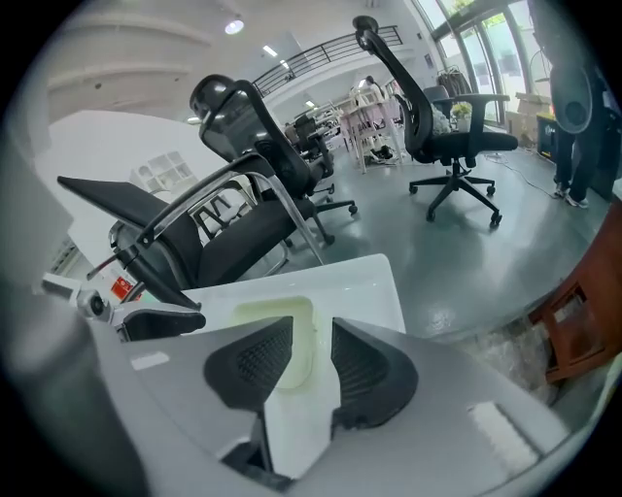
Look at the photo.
Prompt: Compute the depth difference, point (310, 169) minus point (220, 249). Use a full sentence.
Response: Along the viewing axis, point (310, 169) lies beyond point (220, 249) by 0.267 m.

Prompt: distance from camera to point (425, 260)? Tell me briefly.
Response: Along the camera's viewing axis, point (425, 260) is 0.571 m out.

Prompt: what depth is point (266, 165) at
Tell me briefly.
Response: The scene depth at point (266, 165) is 0.324 m.

